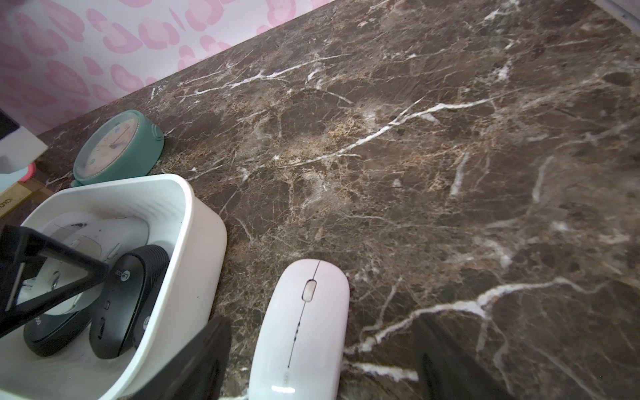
The vertical component of the white mouse at [296, 364]'s offset from the gripper axis, in the wrist image, is 6.0 cm down.
Looking through the wrist camera, the vertical separation between the gripper's forward line and the green alarm clock at [121, 152] is 0.6 cm up.
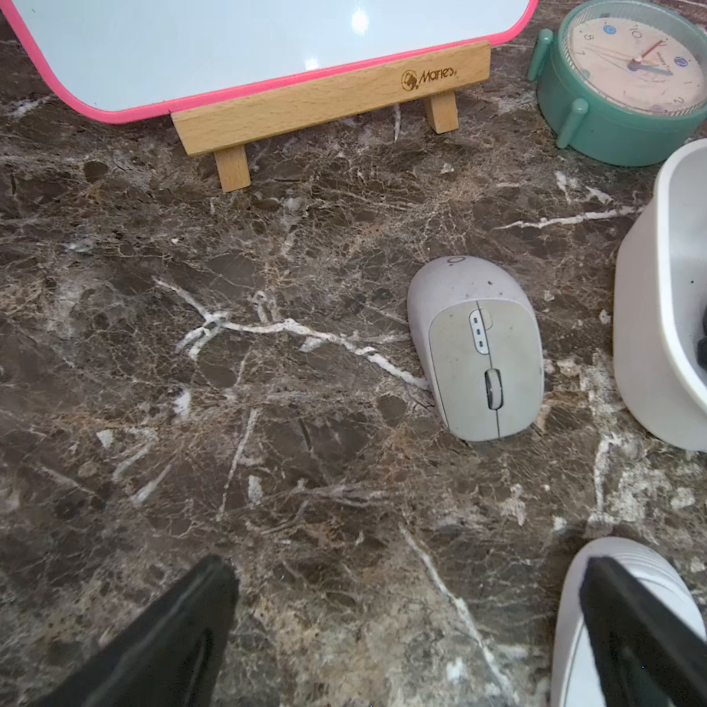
The vertical component of the white mouse at [473, 325]'s offset from the gripper axis, in the wrist image, is 0.9 cm up.
Looking through the wrist camera, the vertical separation between the gripper's forward line and the wooden easel at [218, 128] is 9.3 cm up.
